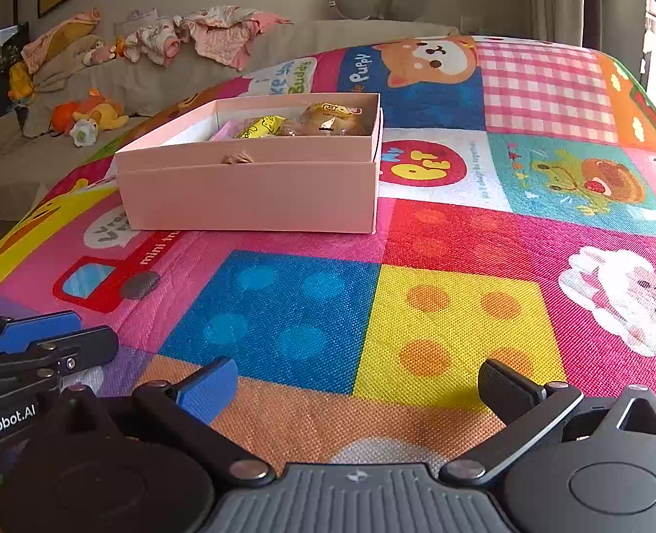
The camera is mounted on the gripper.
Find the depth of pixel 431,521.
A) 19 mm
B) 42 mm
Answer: B
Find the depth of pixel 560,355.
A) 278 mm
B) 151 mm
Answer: B
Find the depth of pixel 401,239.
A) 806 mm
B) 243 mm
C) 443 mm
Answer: B
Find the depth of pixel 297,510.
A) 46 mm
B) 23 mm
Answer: A
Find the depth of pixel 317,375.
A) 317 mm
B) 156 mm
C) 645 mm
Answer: B
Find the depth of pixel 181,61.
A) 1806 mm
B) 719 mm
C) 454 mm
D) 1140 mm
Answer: D
